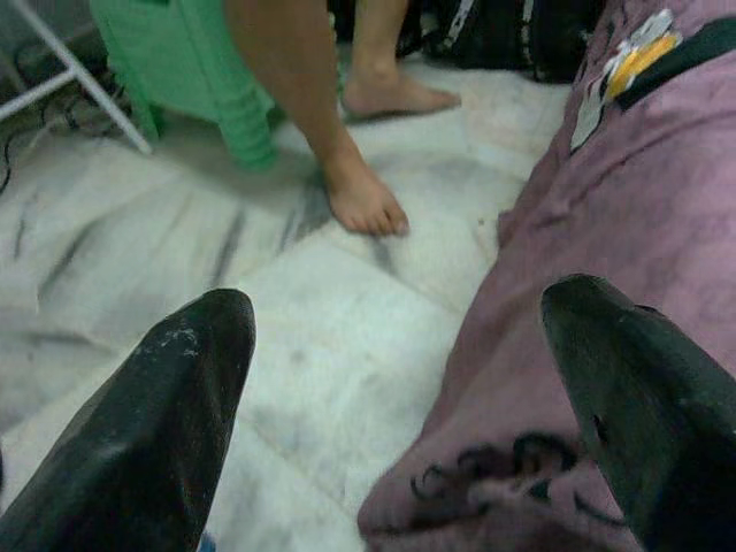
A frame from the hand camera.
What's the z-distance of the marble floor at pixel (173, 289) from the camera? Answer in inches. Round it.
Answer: 30
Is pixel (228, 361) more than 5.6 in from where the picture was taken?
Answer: No
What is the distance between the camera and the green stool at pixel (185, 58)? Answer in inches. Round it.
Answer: 30
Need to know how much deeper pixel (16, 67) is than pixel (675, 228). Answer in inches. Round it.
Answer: 33
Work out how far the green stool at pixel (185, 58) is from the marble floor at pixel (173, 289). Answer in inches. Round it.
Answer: 15
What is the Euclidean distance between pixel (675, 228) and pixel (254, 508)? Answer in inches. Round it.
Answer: 21
